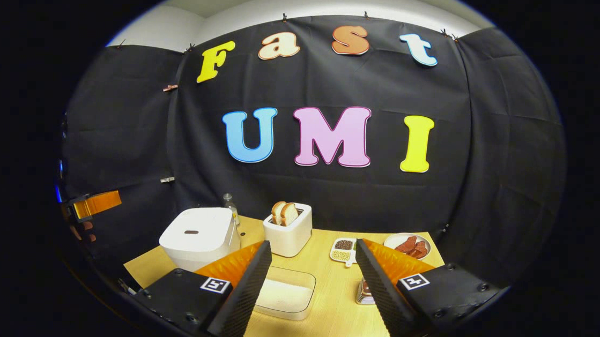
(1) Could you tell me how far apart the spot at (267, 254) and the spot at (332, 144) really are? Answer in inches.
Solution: 27 in
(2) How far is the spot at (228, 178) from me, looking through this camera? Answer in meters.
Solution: 0.93 m
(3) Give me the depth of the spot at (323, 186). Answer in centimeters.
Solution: 82 cm
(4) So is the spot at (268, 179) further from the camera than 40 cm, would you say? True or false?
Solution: true
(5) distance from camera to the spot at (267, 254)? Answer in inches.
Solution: 5 in
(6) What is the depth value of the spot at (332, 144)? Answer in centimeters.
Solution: 76 cm
